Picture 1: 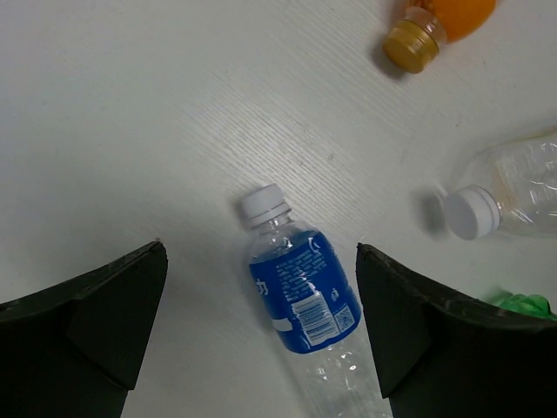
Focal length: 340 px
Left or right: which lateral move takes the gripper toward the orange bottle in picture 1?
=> Right.
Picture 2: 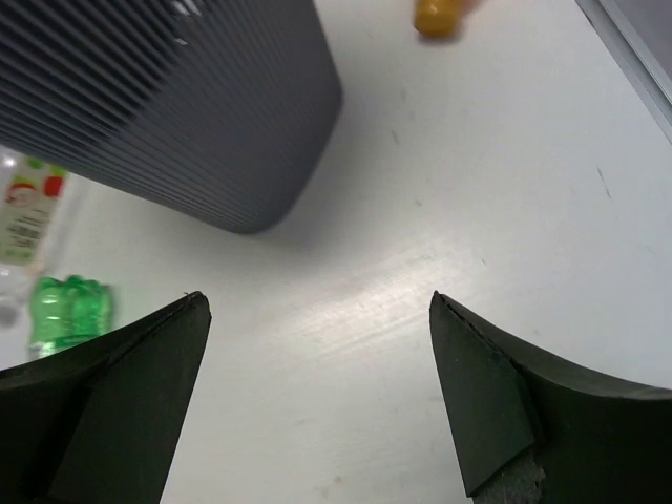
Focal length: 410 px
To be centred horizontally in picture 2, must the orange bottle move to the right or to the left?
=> Left.
